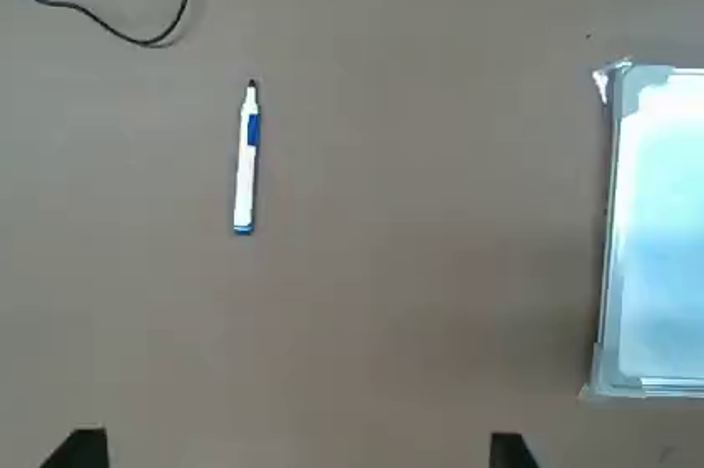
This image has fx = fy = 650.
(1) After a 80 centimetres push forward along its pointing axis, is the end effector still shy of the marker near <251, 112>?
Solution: Nope.
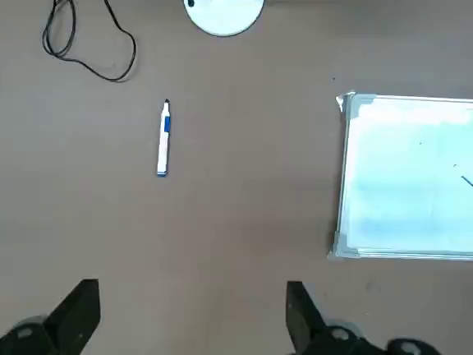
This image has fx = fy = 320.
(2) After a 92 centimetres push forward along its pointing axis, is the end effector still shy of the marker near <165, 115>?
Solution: Nope.
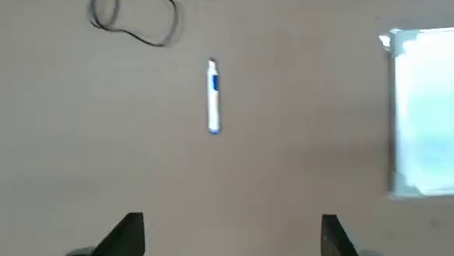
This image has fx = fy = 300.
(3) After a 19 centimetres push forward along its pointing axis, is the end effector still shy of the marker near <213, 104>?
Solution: Yep.
